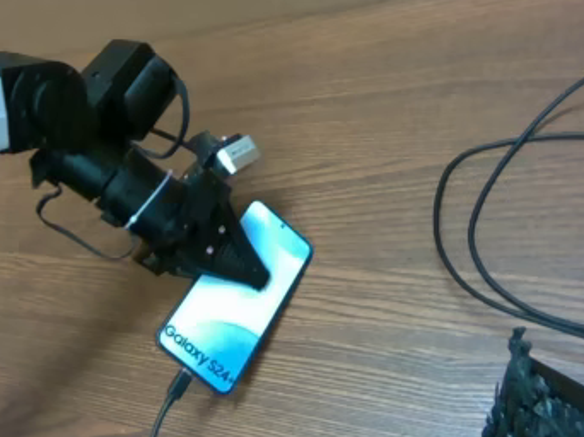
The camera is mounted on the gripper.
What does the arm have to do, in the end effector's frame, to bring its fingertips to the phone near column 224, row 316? left by 0.3 inches, down by 8.6 inches and forward by 11.7 inches
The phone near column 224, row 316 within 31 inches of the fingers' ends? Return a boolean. true
